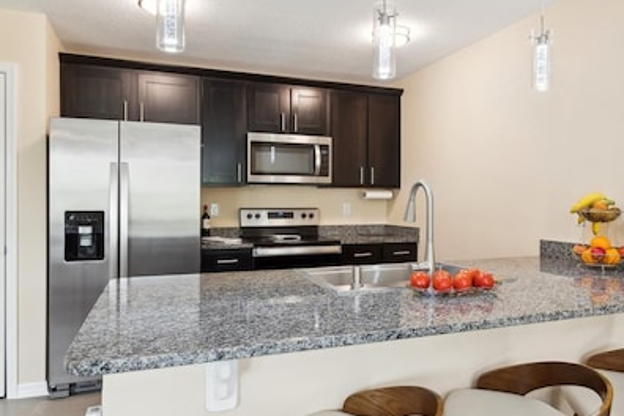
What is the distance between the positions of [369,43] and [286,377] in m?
2.62

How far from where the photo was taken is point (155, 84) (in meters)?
3.54

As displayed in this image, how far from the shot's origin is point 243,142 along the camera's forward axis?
3753 mm

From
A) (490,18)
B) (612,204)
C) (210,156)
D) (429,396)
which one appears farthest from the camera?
(210,156)

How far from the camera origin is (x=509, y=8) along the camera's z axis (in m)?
2.60

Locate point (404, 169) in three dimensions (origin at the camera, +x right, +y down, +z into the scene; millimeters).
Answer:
(876, -371, 4221)

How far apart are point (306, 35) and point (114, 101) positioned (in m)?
1.56

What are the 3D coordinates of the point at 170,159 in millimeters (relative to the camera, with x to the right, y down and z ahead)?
(-932, -322, 2976)

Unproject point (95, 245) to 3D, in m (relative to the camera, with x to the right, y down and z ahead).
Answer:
(-1.37, 0.23, 2.87)

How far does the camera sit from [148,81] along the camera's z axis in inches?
139

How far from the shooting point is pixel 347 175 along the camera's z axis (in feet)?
13.5

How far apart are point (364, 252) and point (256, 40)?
1925 millimetres

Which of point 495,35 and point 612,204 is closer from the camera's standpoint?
point 612,204

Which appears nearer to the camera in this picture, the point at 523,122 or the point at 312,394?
the point at 312,394

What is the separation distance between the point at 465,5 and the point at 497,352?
6.52ft

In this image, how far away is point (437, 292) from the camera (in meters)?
1.50

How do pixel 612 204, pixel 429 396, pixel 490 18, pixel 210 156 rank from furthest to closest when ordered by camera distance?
pixel 210 156 > pixel 490 18 > pixel 612 204 > pixel 429 396

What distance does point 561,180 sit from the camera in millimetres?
2499

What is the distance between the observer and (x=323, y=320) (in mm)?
1195

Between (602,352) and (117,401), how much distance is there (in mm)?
1649

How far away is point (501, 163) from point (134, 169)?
95.0 inches

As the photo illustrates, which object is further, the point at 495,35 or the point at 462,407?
the point at 495,35

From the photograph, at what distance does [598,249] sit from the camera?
1.99m
